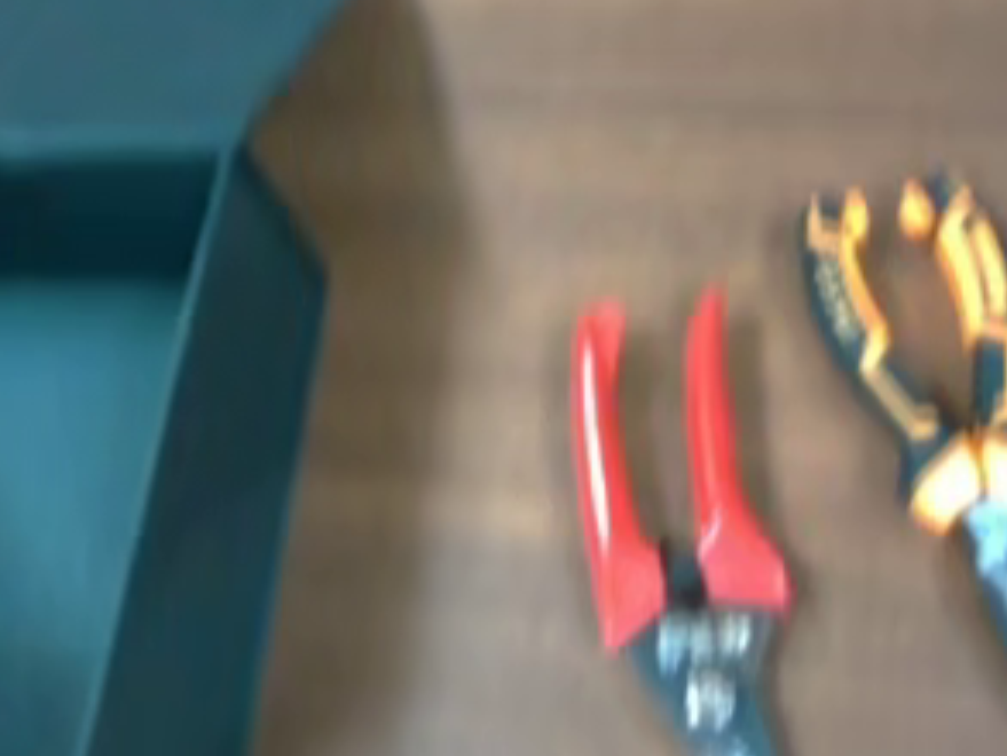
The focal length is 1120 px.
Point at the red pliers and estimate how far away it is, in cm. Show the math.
Location: (695, 603)
Edge pixels: (601, 615), (787, 582)
Apparent size = sqrt((787 - 601)^2 + (615 - 582)^2) = 189 px
Actual size: about 5.0 cm
Depth = focal length * actual size / apparent size = 1120 * 5.0 / 189 = 29.6 cm
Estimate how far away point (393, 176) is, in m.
0.398
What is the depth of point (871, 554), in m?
0.306
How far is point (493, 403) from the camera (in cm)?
34.9
